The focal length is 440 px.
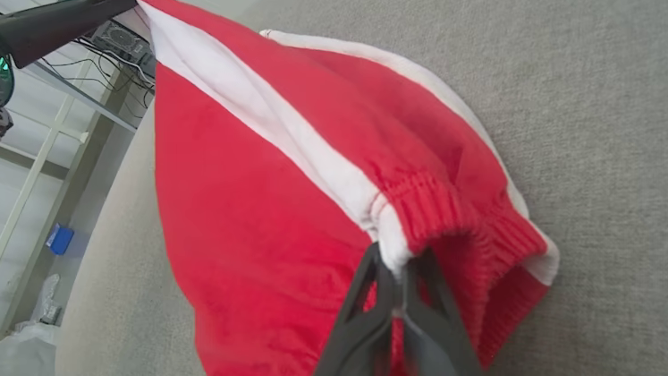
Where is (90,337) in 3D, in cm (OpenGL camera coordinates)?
(-23.9, -14.8, -45.4)

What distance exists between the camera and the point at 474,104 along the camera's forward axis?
173 millimetres

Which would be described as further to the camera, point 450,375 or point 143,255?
point 143,255

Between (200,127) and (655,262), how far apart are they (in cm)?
21.0

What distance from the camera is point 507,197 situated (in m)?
0.133

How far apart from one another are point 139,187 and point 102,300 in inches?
4.87

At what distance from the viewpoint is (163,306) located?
33.2cm

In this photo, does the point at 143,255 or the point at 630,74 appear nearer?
the point at 630,74

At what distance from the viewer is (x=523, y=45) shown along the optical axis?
0.167m

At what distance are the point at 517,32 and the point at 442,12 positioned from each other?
0.056 meters

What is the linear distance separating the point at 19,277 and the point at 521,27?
8.804 ft

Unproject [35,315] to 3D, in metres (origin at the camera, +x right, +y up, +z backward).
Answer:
(-1.352, -0.584, -2.116)

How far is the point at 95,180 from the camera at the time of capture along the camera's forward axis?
2235 mm

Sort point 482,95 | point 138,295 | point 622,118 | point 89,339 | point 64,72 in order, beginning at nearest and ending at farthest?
1. point 622,118
2. point 482,95
3. point 138,295
4. point 89,339
5. point 64,72

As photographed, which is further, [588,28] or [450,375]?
[588,28]

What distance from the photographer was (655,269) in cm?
10.2

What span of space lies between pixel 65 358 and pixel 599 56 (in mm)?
583

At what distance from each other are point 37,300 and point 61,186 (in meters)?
0.558

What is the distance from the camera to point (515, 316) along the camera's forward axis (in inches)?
4.84

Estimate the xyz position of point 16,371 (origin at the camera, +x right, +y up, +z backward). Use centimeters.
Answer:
(-97.6, -56.6, -142.3)

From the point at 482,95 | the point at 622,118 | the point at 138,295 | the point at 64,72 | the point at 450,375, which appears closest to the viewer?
the point at 450,375

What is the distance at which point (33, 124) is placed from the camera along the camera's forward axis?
2306 mm

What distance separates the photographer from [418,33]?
0.226m
